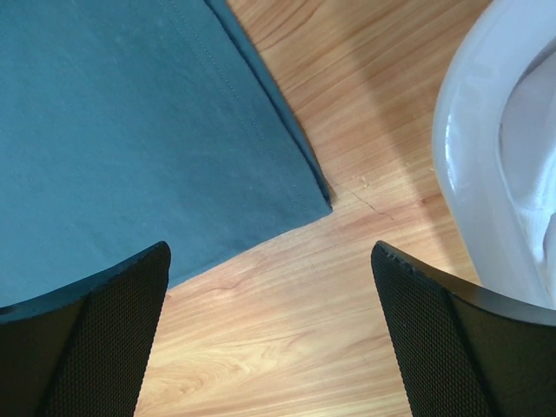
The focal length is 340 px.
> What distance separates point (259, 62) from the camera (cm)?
The depth is 17.8 centimetres.
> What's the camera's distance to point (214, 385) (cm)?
It's roughly 31.3 centimetres from the lens.
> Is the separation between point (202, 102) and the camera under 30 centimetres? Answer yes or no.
yes
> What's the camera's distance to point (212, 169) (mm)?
212 millimetres.
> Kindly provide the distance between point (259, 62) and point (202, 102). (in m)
roughly 0.040 metres
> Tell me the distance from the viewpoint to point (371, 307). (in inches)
That's 9.2 inches.
